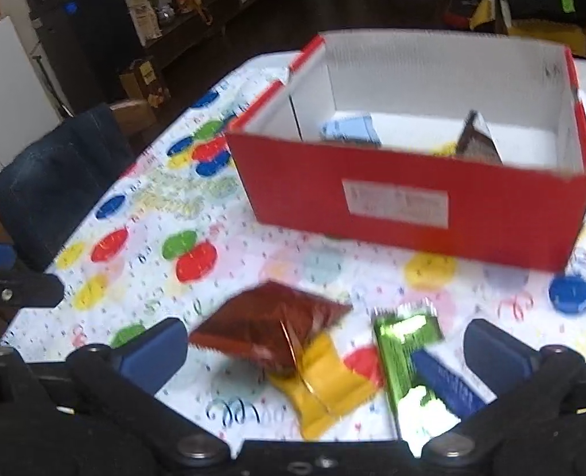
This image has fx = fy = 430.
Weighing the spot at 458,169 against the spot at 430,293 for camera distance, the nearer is the spot at 458,169.
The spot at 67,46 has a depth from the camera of one thousand nine hundred eighty-three millimetres.
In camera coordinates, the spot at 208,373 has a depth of three hundred eighteen millimetres.
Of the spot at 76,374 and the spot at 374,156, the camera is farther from the spot at 374,156.
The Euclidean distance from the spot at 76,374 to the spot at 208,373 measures two hundred fifty-four millimetres.
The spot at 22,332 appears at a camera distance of three hundred ninety-four millimetres.
